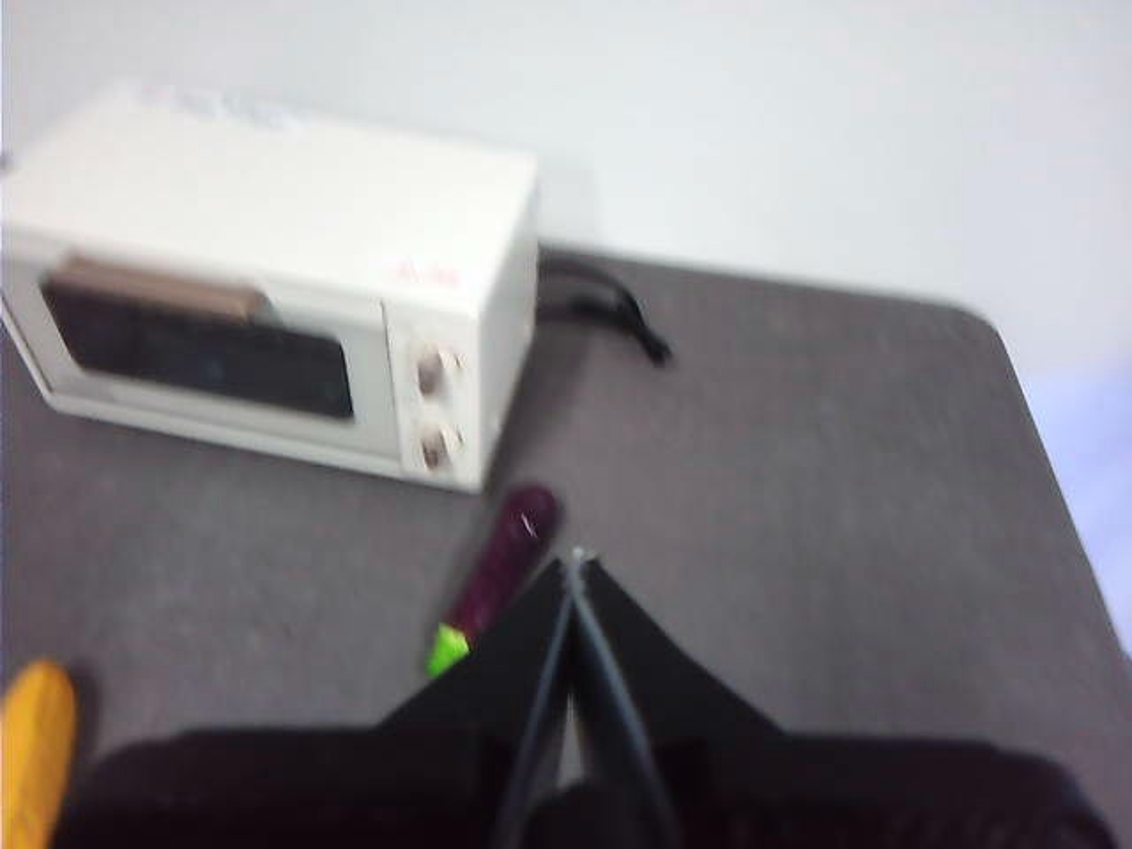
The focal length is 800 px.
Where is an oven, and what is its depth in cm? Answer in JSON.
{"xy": [273, 292], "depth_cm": 52.7}
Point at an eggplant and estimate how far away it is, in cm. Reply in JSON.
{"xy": [497, 570], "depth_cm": 57.6}
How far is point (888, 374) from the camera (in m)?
0.839
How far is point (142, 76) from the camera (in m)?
0.837
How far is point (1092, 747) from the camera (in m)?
0.573
